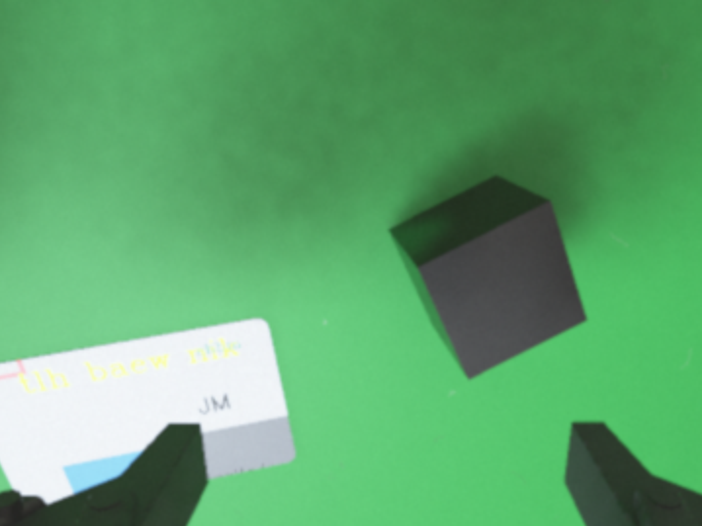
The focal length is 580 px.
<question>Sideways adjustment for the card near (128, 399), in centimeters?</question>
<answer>Left by 7.8 centimeters</answer>
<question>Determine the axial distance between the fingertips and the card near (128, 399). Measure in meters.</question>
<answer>Around 0.057 meters</answer>
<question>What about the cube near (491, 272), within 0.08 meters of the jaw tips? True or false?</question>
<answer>True</answer>
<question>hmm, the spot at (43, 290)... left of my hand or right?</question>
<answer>Left</answer>
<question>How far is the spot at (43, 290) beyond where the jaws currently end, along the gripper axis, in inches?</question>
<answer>Around 2.0 inches</answer>
